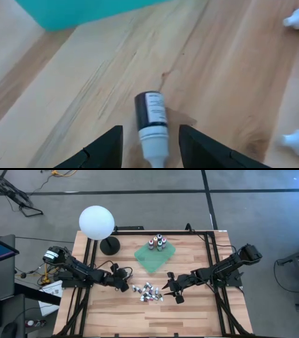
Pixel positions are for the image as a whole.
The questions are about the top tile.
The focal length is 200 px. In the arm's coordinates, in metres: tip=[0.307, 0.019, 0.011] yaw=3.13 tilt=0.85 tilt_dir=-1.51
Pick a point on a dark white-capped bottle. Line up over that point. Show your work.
Dark white-capped bottle: pixel (152, 124)
Going straight down, the gripper lands at: (152, 137)
Gap right in the image ≈ 0.000 m
Gap up in the image ≈ 0.007 m
Image right, in the arm's axes = (cos(yaw), sin(yaw)) = (cos(3.13), sin(3.13)) = (-1.000, 0.012)
Image up, in the arm's axes = (-sin(yaw), cos(yaw)) = (-0.012, -1.000)
Move = gap right × image right + gap up × image up = 0.000 × (-1.000, 0.012) + 0.007 × (-0.012, -1.000) = (0.000, -0.007) m
Goal = tip + move = (0.307, 0.019) + (0.000, -0.007) = (0.307, 0.012) m
Distance to move = √(0.000² + (-0.007)²) = 0.007 m
Lined up to begin with (within 0.02 m)? 0.007 < 0.02, so yes
